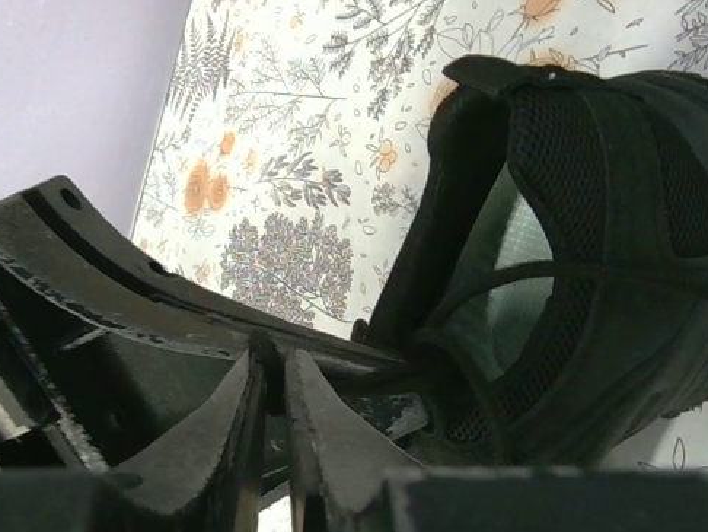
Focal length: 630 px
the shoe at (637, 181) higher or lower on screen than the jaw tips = higher
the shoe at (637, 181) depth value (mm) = 149
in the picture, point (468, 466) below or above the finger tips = below
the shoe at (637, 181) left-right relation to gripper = right
